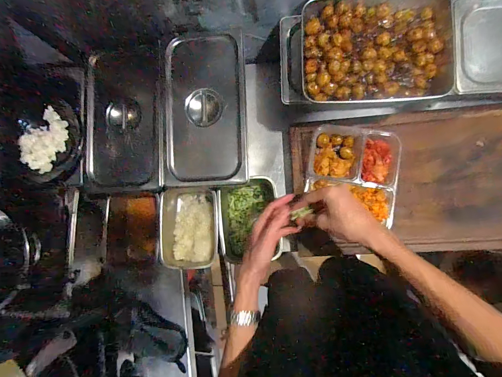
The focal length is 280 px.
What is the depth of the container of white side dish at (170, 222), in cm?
66.6
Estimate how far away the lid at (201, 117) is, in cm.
57.1
